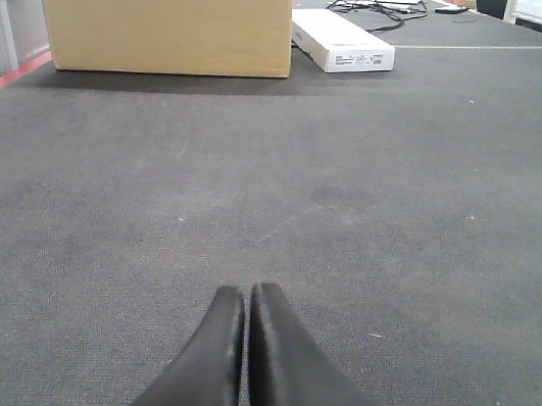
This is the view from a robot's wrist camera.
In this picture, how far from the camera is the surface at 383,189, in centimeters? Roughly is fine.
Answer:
55 cm
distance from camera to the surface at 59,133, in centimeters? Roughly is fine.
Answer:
68 cm
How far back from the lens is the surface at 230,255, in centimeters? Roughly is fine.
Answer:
43 cm
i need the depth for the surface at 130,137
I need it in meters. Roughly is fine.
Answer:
0.67 m
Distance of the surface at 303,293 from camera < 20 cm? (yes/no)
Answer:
no
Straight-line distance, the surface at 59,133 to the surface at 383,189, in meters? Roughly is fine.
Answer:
0.43 m
